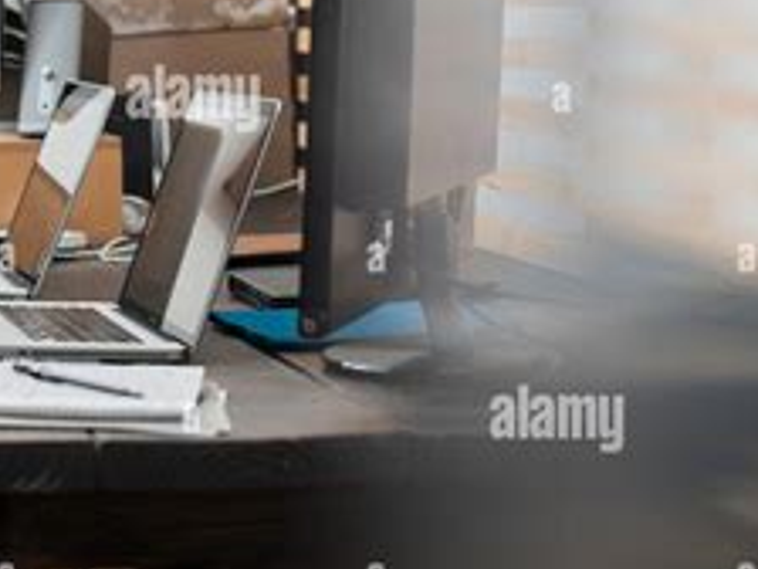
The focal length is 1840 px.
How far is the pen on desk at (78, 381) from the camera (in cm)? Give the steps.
Edges: (13, 367), (142, 398)
Actual size ≈ 8.7 cm
Apparent size = √((142 − 13)² + (398 − 367)²) = 133 px
Depth = focal length × actual size ÷ apparent size = 1840 × 8.7 ÷ 133 = 120.4 cm
